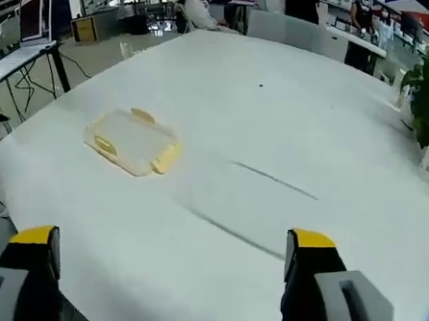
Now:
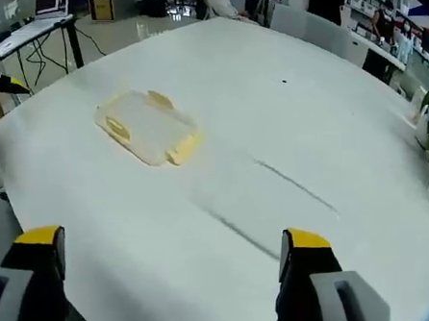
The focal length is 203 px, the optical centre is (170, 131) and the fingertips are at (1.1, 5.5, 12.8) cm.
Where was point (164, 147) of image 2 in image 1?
[148, 158]
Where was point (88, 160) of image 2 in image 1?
[80, 176]
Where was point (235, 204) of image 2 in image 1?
[220, 205]
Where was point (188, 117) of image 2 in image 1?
[169, 130]
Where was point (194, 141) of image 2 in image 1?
[176, 150]
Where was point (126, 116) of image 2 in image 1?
[112, 134]
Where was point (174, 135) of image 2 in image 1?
[157, 147]
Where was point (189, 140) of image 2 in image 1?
[170, 150]
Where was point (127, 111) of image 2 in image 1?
[113, 129]
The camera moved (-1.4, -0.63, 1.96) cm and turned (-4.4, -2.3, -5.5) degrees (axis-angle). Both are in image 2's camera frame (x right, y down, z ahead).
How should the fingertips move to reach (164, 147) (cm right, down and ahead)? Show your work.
Match in image 1: (148, 158)
Lens distortion: small
Without the rotation = (148, 158) rotated by (4.4, 2.3, 5.5) degrees = (155, 140)
Parallax in x = 155 - 164 = -9 px, too small to triangulate
Estimated depth ≈ 29.2 cm
Right of the camera = (x - centre x) · depth / focal length = (164 - 170) · 29.2 / 203 = -0.9 cm
Down from the camera = (y - centre y) · depth / focal length = (147 - 131) · 29.2 / 203 = 2.3 cm
From the fingertips = (right, down, depth) - fingertips = (-0.9, 2.3, 29.2) - (1.1, 5.5, 12.8) = (-2.0, -3.2, 16.4) cm
If I closed now, would that point be between the fingertips? no
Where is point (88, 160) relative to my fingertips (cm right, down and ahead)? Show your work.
Match in image 1: (80, 176)
Lens distortion: too large to triangulate
Estimated depth ≈ 28.9 cm
Right of the camera ≈ -12.3 cm
Down from the camera ≈ 4.3 cm
From the fingertips = (right, down, depth) - fingertips = (-12.3, 4.3, 28.9) - (1.1, 5.5, 12.8) = (-13.4, -1.2, 16.1) cm
If I closed now, would that point be between the fingertips? no
